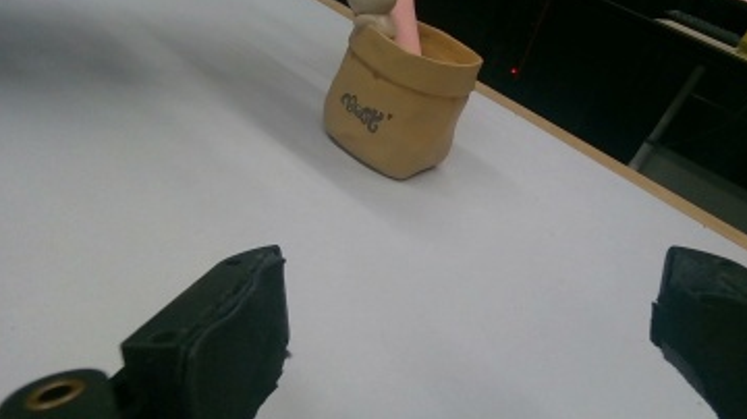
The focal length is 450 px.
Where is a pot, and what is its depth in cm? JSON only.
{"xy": [399, 102], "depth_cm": 25.2}
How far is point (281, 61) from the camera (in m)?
0.371
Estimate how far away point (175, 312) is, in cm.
6.7
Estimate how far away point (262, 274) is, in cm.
8.0
